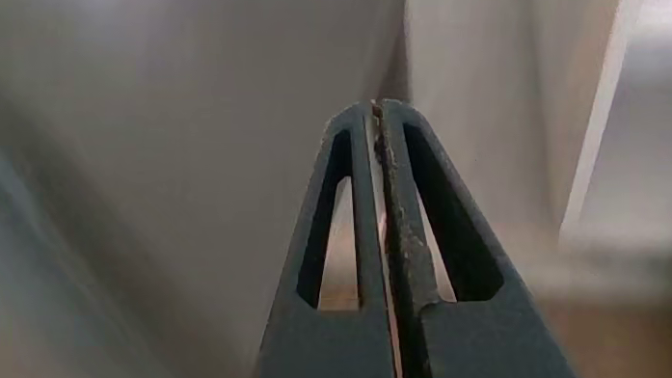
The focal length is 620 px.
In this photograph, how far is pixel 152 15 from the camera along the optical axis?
47.3 cm

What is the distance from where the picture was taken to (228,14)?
1.498 feet

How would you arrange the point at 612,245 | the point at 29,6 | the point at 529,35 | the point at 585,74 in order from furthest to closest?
1. the point at 529,35
2. the point at 612,245
3. the point at 585,74
4. the point at 29,6

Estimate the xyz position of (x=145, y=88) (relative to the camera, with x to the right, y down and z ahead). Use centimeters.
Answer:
(-13.0, -6.9, 41.8)

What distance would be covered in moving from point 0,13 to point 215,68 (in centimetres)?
22.8

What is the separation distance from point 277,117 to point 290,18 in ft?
0.325

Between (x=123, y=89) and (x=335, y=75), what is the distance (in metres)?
0.148

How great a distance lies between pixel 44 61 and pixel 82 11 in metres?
0.063

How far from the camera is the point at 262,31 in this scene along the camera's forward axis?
1.443 feet

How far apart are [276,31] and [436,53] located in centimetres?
89.7

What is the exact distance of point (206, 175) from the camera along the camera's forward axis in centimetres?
36.7

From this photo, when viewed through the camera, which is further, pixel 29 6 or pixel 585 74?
pixel 585 74

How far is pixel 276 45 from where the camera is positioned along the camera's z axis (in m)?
0.427

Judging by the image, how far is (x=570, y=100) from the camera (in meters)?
0.803

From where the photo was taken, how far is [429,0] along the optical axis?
139.5 cm

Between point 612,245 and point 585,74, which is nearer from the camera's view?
point 585,74

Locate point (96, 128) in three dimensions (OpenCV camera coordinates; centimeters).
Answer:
(-15.7, -4.0, 40.2)

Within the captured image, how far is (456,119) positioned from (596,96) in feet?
1.676

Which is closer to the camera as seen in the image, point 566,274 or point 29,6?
point 29,6

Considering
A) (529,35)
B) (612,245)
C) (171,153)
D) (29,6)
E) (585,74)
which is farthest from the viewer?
(529,35)

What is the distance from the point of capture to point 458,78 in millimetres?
1221

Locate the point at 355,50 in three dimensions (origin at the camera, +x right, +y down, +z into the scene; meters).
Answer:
(0.014, -0.094, 0.415)

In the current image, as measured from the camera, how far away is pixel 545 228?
98.8 cm
